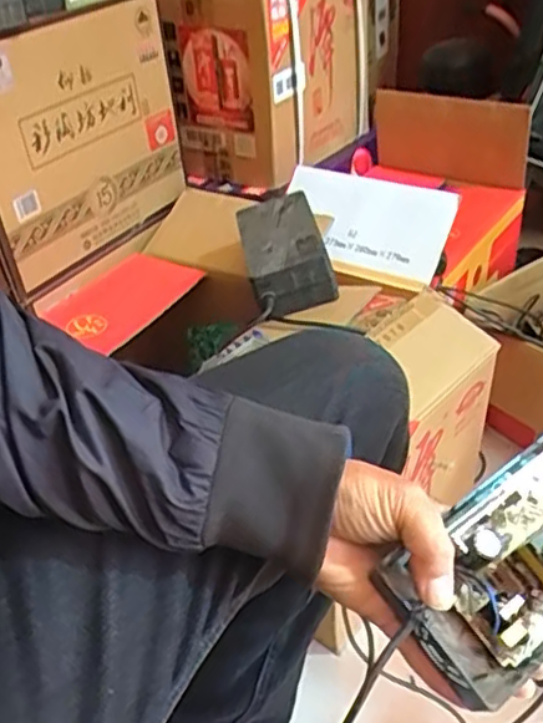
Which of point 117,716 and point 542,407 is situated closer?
point 117,716

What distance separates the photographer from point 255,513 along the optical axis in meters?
0.41

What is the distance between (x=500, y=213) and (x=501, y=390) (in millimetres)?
310

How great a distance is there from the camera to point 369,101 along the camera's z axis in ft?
4.06

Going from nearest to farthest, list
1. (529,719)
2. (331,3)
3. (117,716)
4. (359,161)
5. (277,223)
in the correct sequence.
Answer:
(117,716) → (529,719) → (277,223) → (331,3) → (359,161)

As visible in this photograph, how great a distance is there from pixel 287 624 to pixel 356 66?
3.120 ft

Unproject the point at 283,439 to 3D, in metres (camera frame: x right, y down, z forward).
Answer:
(0.007, 0.046, 0.419)

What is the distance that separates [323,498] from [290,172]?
2.590 ft

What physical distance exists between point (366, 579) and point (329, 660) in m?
0.51

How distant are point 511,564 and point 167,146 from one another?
0.88 metres

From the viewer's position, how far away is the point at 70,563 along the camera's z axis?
415 millimetres

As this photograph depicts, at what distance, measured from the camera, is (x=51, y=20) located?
2.949ft

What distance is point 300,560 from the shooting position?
41.0cm

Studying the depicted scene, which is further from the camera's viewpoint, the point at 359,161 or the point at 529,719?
the point at 359,161

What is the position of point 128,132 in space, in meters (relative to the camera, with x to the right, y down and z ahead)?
(-0.202, -0.324, 1.049)

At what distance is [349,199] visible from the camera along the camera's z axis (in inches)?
40.93

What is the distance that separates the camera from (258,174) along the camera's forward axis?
1.13 meters

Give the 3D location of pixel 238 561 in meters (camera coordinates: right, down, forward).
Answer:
(-0.020, 0.123, 0.436)

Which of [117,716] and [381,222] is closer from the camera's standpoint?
[117,716]

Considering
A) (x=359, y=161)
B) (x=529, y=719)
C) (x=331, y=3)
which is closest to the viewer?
(x=529, y=719)

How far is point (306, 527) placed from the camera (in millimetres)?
406

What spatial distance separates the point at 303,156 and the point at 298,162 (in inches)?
1.35

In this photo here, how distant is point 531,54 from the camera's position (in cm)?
131.5
